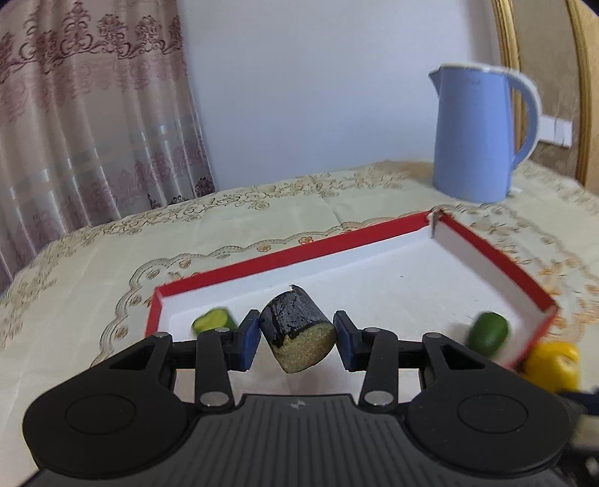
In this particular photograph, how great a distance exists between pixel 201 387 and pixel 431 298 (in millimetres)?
223

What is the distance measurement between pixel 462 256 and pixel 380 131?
904 mm

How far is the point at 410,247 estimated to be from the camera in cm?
29.9

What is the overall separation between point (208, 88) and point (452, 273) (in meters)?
1.20

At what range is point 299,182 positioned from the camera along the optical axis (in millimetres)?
545

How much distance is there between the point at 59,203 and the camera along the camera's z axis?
1.975 feet

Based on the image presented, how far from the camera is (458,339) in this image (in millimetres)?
188

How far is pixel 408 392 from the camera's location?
15.2cm

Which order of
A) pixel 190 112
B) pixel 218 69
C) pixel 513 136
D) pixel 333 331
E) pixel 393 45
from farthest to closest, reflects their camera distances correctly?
pixel 190 112
pixel 218 69
pixel 393 45
pixel 513 136
pixel 333 331

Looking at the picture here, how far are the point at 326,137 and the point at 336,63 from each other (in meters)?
0.31

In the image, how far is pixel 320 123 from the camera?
3.433 ft

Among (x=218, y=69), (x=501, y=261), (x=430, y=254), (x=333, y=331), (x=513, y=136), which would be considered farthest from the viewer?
(x=218, y=69)

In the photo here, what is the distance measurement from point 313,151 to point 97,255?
36.62 inches

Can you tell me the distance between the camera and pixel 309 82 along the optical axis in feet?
3.15

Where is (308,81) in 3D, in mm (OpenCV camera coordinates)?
(42, -656, 958)

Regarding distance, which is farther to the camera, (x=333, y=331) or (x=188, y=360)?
(x=333, y=331)

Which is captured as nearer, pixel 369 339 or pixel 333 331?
pixel 369 339

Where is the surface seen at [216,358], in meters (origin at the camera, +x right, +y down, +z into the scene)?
(-0.025, 0.033, 0.079)

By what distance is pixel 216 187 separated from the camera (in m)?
1.30

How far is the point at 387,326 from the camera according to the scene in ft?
0.70

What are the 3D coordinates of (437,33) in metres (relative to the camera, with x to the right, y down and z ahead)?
(0.490, -0.752, 0.670)

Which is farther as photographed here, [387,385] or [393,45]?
[393,45]

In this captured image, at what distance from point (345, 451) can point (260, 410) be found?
2.2cm
